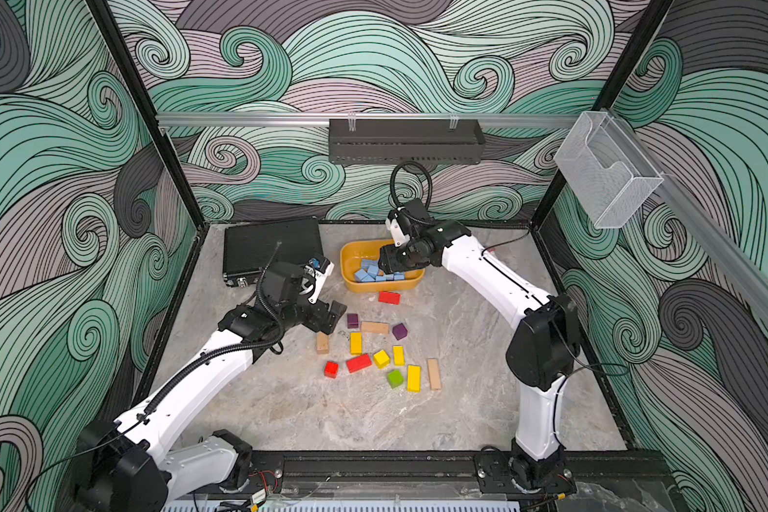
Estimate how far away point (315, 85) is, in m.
0.929
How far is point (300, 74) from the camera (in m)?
0.901
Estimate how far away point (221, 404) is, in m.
0.845
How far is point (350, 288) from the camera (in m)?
1.049
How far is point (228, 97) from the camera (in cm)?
95.4
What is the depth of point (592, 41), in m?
0.833
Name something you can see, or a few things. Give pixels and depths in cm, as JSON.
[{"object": "clear acrylic holder", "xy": [611, 175], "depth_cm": 76.4}, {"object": "green cube", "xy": [395, 378], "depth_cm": 87.3}, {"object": "red cube", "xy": [330, 368], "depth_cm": 89.1}, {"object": "black base rail", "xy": [278, 475], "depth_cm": 74.2}, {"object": "black briefcase", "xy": [284, 242], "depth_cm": 110.9}]
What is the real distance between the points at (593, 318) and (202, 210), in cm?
127.4
